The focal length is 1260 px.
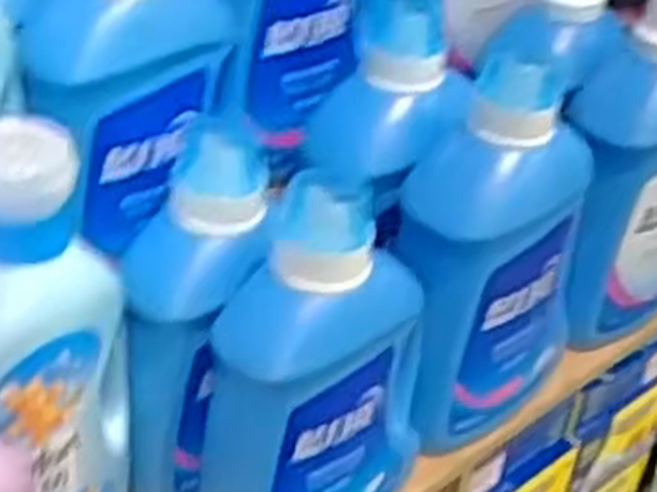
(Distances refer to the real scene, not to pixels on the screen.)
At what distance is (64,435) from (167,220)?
0.17 metres

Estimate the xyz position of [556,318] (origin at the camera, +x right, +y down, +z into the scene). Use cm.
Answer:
(18.3, 5.9, 101.2)

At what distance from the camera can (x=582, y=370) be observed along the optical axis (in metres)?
1.09

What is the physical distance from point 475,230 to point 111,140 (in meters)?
0.25

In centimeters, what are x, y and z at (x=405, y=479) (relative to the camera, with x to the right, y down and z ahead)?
(5.6, 17.1, 91.0)

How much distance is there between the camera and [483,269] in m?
0.88

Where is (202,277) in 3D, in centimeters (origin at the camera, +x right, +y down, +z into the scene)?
(-8.1, 2.1, 81.4)

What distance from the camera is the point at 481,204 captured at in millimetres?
872

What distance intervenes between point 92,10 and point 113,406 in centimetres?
24.6

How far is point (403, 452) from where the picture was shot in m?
0.90

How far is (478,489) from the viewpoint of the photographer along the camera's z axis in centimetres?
104.4

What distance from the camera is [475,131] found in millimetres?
883

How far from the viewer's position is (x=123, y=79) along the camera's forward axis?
784 millimetres

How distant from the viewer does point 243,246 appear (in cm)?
80.6

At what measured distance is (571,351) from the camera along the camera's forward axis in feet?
3.50

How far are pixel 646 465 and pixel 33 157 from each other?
0.86 metres
